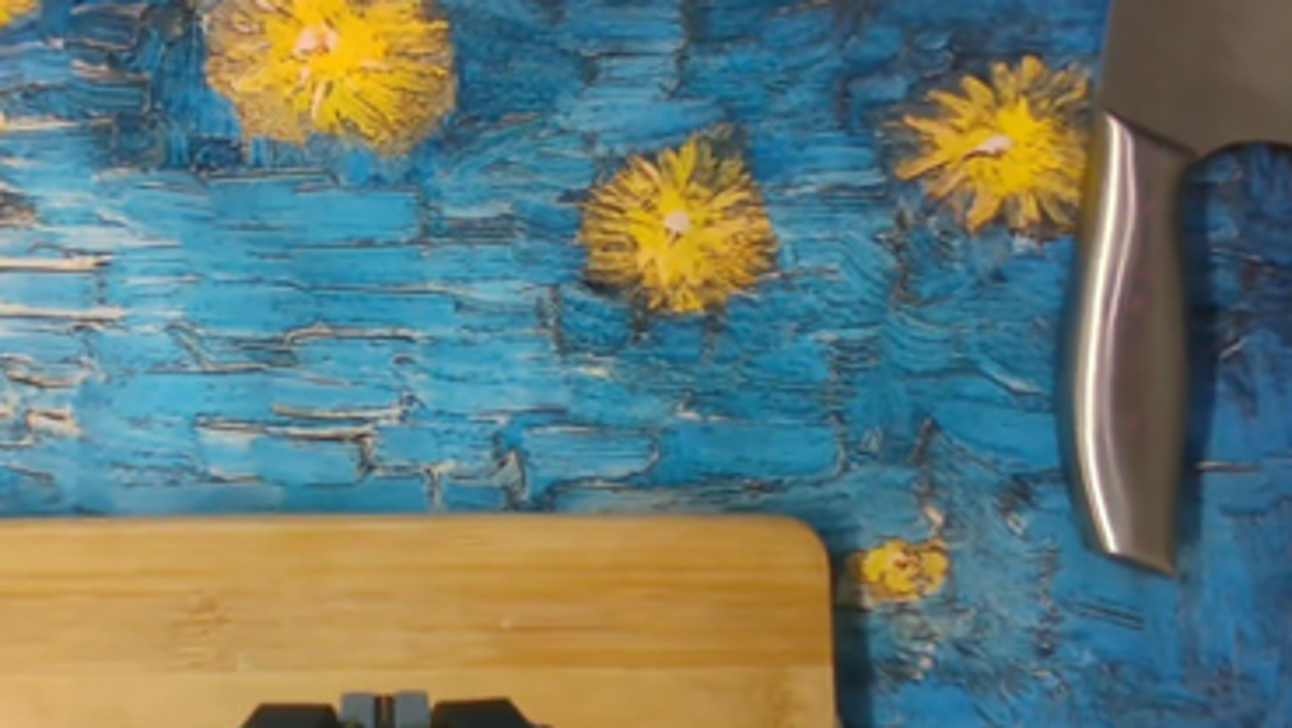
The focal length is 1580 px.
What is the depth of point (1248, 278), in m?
0.44
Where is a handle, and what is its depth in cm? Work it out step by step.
Pixel: (1125, 316)
Edge pixels: (1120, 557), (1132, 130)
Apparent size = √((1132 - 1120)² + (557 - 130)²) = 427 px
Physical size ≈ 11.3 cm
Distance from the camera = focal length · physical size / apparent size = 1580 · 11.3 / 427 = 41.8 cm
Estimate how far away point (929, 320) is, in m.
0.43
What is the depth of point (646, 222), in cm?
43.5
